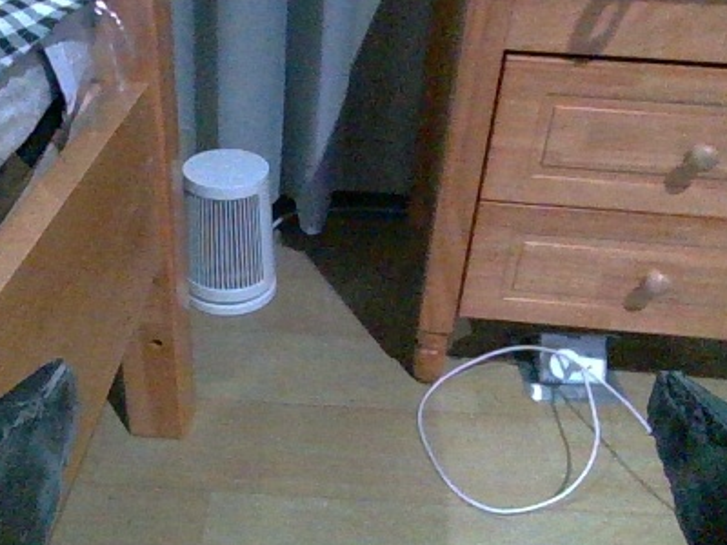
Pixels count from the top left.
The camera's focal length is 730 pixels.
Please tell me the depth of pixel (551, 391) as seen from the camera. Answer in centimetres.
88.3 cm or so.

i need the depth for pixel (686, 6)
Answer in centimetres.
Estimated at 59.3 cm.

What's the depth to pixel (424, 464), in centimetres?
Roughly 78.2 cm.

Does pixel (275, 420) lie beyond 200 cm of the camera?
No

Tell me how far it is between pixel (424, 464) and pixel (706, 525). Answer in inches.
Best guess: 27.9 in.

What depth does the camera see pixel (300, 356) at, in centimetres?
Its depth is about 90.6 cm.

